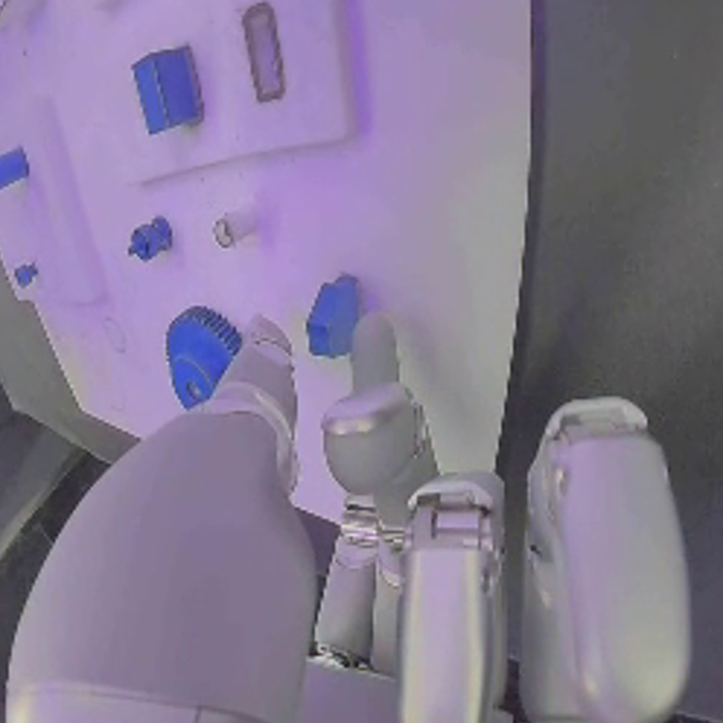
[request] Depth to pixel (18, 199), please. No need to be exact.
[reply] 0.20 m
[request] camera to pixel (1, 447) distance pls
No need to be exact.
[reply] 0.88 m
[request] How long would a straight line from pixel (517, 292) to pixel (1, 447) be? No need to be exact.
[reply] 1.38 m
[request] Report the depth value at pixel (100, 21). No need to be exact.
[reply] 0.13 m
[request] how far apart pixel (18, 199) and pixel (464, 386)
No need to be exact.
[reply] 0.29 m
